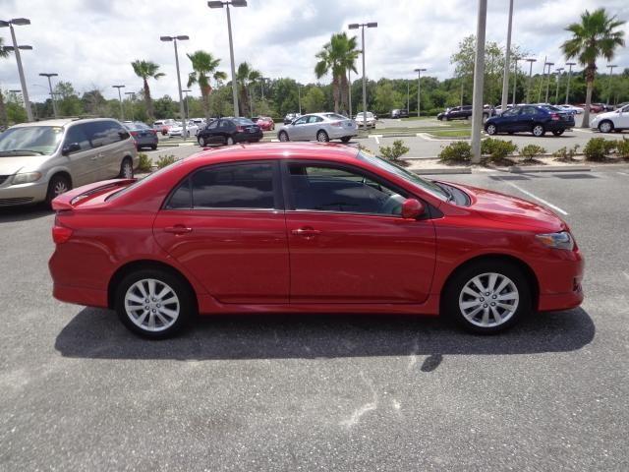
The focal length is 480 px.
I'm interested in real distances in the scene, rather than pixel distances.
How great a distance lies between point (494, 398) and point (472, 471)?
0.70 m

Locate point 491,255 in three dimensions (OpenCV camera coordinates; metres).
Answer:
(1.36, 0.15, 3.65)

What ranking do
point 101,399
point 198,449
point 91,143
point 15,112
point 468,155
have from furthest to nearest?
point 15,112, point 468,155, point 91,143, point 101,399, point 198,449

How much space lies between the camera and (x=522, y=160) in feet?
43.8

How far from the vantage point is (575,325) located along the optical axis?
3975 millimetres

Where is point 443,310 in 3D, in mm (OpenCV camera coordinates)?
(1033, 593, 3809)

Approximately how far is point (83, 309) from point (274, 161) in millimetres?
2469

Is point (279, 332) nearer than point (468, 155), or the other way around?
point (279, 332)

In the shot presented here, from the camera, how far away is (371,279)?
3.69 m

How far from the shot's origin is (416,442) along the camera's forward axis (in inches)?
105

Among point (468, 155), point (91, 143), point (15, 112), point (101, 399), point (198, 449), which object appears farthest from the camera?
point (15, 112)

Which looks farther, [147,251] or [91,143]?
[91,143]

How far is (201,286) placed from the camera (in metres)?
3.80

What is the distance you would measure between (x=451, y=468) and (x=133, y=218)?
9.28 ft

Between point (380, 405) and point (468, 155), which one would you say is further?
point (468, 155)

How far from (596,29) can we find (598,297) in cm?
2707

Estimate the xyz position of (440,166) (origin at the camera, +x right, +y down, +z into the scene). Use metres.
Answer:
(3.41, -1.87, 12.88)

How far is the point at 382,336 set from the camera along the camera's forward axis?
153 inches

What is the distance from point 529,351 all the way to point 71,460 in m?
3.13

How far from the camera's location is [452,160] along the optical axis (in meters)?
13.3

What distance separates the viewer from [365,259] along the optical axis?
363cm

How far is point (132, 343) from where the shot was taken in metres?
3.91

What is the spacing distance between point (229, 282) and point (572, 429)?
2.50 m
